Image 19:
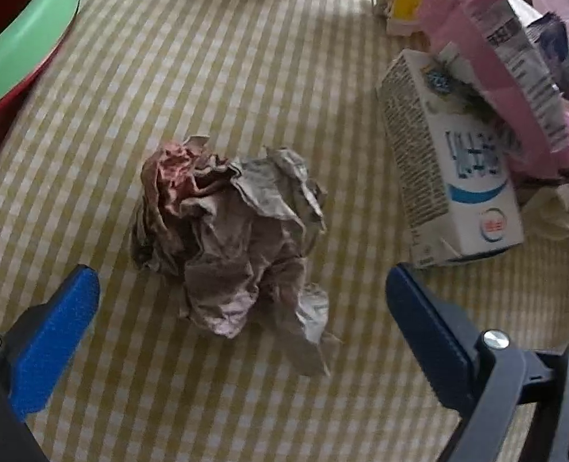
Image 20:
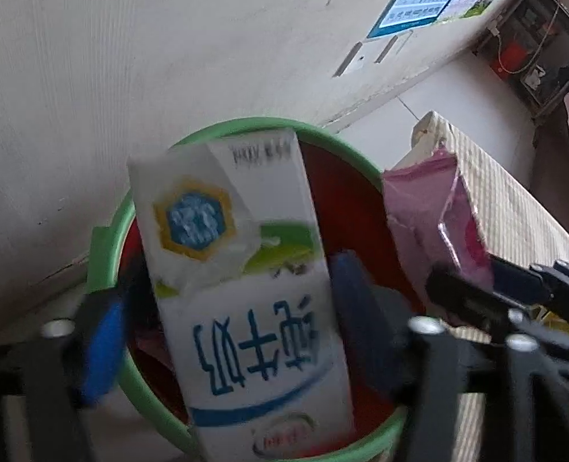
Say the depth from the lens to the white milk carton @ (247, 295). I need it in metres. 0.098 meters
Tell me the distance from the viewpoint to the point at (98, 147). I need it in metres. 0.310 meters
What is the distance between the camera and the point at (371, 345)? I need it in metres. 0.087 meters
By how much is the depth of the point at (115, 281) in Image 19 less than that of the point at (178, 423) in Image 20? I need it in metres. 0.020 meters
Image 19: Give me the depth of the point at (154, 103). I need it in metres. 0.153 meters
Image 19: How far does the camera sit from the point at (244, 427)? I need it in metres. 0.133 meters
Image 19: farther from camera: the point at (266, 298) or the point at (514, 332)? The point at (514, 332)
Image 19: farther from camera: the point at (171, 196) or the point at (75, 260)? The point at (75, 260)
